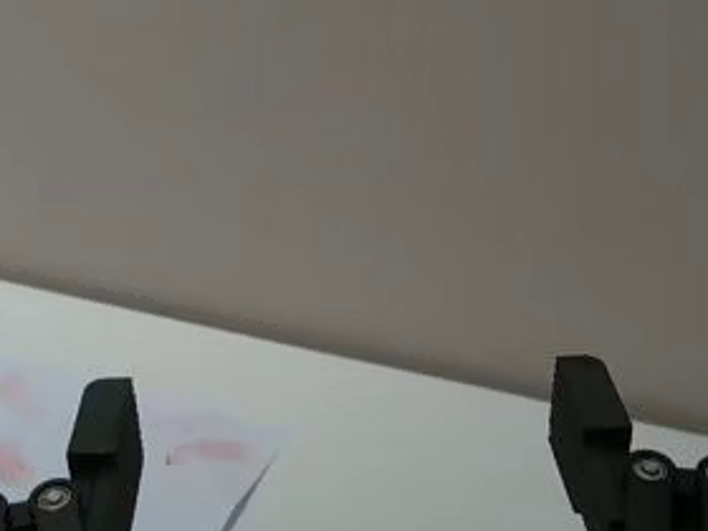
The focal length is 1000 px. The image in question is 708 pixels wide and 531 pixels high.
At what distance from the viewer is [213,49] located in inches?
17.36

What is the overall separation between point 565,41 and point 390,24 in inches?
2.82

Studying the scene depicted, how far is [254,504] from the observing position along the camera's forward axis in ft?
1.40

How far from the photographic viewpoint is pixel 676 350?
0.46 meters

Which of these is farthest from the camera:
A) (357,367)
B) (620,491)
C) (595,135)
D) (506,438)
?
(357,367)

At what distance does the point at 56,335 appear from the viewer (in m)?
0.51

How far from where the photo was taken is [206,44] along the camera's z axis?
441 mm

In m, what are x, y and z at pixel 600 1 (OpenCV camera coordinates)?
(0.095, -0.102, 0.378)

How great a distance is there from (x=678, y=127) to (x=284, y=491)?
0.724ft

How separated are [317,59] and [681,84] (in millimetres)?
151

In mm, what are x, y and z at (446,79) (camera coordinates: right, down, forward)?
(39, -78, 416)

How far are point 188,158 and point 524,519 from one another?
222mm

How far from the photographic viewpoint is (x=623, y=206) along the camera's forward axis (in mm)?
424

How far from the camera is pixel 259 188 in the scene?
0.48m

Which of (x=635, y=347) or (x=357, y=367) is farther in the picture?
(x=357, y=367)

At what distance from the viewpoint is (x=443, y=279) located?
1.550 feet

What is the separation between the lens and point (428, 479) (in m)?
0.44

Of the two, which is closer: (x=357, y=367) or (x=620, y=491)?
(x=620, y=491)

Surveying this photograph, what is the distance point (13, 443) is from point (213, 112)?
173 mm

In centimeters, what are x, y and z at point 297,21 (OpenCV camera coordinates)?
(-2.5, -10.5, 42.1)

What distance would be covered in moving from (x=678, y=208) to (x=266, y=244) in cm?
19.3

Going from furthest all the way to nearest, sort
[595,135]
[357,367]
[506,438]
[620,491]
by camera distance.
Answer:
[357,367] > [506,438] > [595,135] > [620,491]
